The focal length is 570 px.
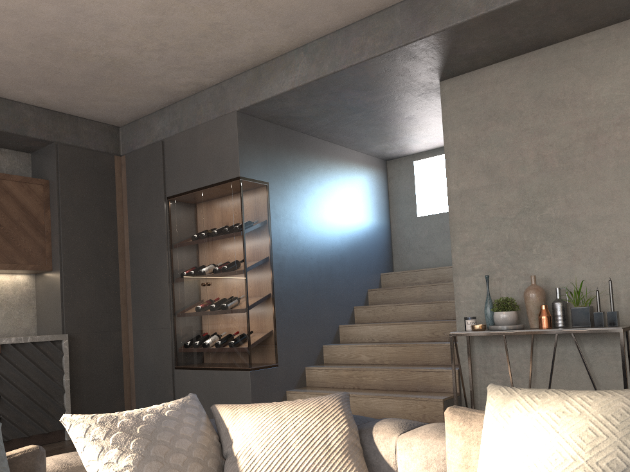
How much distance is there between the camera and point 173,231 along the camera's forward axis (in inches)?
211

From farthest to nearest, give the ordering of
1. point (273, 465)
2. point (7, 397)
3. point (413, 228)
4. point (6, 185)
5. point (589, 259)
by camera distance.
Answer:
1. point (413, 228)
2. point (6, 185)
3. point (7, 397)
4. point (589, 259)
5. point (273, 465)

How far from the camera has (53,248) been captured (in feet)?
17.5

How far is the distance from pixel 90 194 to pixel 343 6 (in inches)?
122

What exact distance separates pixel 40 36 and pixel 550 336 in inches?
162

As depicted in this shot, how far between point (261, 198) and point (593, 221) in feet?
8.59

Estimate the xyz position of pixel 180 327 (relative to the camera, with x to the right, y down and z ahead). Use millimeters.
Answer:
(-1251, 847, 5220)

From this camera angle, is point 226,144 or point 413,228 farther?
point 413,228

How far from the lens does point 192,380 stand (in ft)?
16.6

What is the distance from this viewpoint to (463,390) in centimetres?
402

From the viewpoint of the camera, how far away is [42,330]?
17.7 ft

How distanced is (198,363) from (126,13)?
112 inches

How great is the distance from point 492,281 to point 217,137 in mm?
2606

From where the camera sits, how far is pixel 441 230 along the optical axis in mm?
6261

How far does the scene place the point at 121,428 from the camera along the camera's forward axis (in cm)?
168

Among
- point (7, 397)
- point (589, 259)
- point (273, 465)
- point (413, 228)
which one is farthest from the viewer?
point (413, 228)

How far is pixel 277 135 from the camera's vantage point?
528cm

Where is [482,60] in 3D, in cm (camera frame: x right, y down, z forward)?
(120, -126, 421)

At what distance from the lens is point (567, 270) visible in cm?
383

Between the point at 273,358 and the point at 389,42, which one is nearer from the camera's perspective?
the point at 389,42

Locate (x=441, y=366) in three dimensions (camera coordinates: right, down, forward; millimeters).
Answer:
(1023, 1055, 4521)

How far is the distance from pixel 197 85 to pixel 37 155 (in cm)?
184

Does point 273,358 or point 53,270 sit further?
point 53,270
